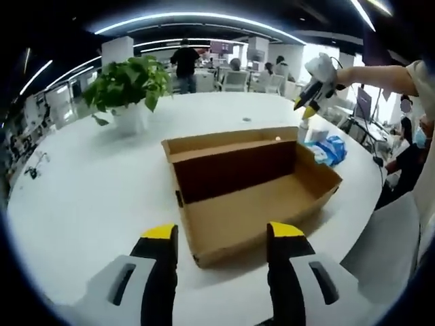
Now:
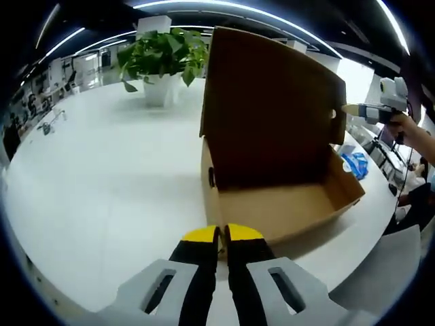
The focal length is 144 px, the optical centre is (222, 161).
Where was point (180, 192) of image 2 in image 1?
[161, 214]
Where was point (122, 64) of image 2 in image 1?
[90, 101]
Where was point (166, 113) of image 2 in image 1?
[139, 140]
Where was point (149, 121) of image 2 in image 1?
[125, 151]
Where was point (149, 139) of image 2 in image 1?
[127, 170]
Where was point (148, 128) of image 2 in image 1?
[125, 159]
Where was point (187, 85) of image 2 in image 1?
[152, 110]
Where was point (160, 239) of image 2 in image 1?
hidden
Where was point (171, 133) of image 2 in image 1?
[145, 160]
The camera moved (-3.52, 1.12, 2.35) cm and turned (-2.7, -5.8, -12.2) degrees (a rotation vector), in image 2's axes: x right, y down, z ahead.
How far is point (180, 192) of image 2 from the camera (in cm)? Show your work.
In image 1: (161, 214)
Lens distortion: too large to triangulate
Estimated depth ~ 23.3 cm
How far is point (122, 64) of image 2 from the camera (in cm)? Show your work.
In image 1: (90, 101)
Lens distortion: too large to triangulate
Estimated depth ~ 26.5 cm
